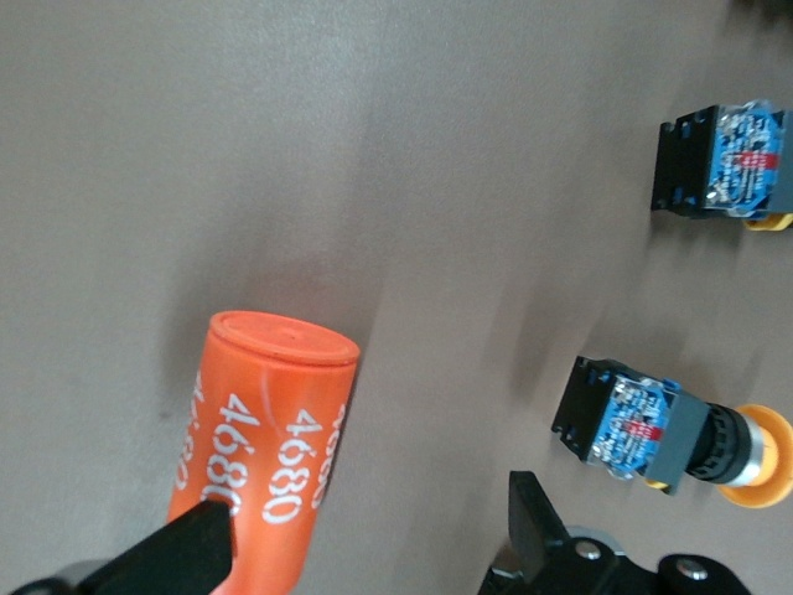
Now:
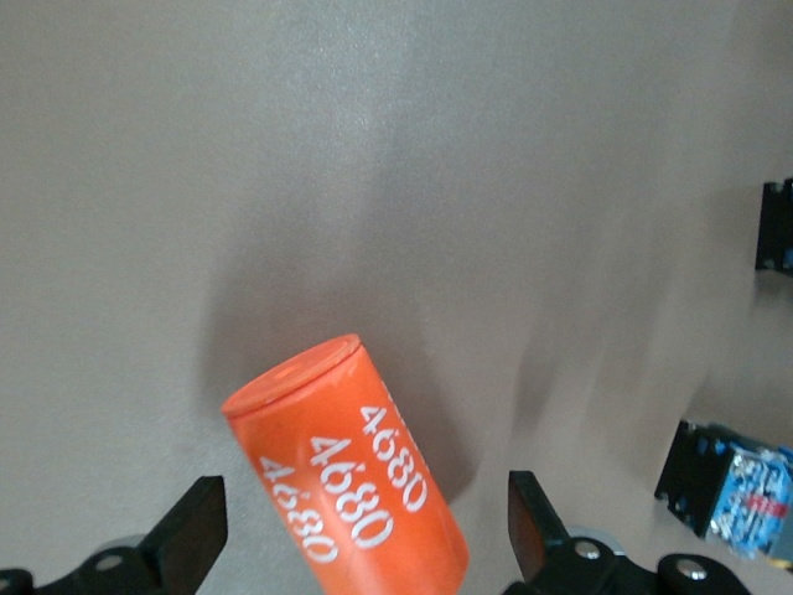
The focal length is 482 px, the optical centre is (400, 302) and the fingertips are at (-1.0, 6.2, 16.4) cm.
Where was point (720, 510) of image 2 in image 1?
[602, 434]
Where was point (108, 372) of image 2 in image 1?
out of view
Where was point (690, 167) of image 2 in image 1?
[591, 105]
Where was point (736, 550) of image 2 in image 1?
[615, 472]
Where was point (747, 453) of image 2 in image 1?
[629, 381]
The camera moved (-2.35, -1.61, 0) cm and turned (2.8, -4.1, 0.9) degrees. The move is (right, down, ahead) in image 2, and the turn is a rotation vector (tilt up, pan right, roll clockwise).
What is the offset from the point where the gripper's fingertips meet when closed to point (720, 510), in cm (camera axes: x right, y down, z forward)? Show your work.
Same point in image 1: (602, 434)
Lens distortion: small
With the camera's turn undone = (602, 434) rotated by (-2.8, 4.1, -0.9) degrees = (650, 461)
Parallax in x = 650 − 720 = -70 px
Pixels from centre = 650 − 400 = 250 px
Depth = (focal length × move right − pixels from centre × move ahead) / parallax = (482 × (-2.35) − 250 × 0) / (-70) = (-1132.7 − 0) / (-70) = -1132.7 / (-70) = 16.2 cm
Right of the camera = (x − centre x) × depth / focal length = (720 − 400) × 16.2 / 482 = 10.8 cm
Down from the camera = (y − centre y) × depth / focal length = (510 − 302) × 16.2 / 482 = 7.0 cm
Offset = (right, down, depth) − fingertips = (10.8, 7.0, 16.2) − (-1.0, 6.2, 16.4) = (11.8, 0.8, -0.2) cm
Would closing now pinch that exact spot? no
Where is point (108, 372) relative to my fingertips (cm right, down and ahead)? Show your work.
Same point in image 1: out of view, so can't triangulate
Estimated depth ≈ 16.5 cm
Right of the camera = (x − centre x) × depth / focal length = (108 − 400) × 16.5 / 482 = -10.0 cm
Down from the camera = (y − centre y) × depth / focal length = (372 − 302) × 16.5 / 482 = 2.4 cm
Offset = (right, down, depth) − fingertips = (-10.0, 2.4, 16.5) − (-1.0, 6.2, 16.4) = (-9.0, -3.8, 0.1) cm
Would closing now pinch that exact spot? no
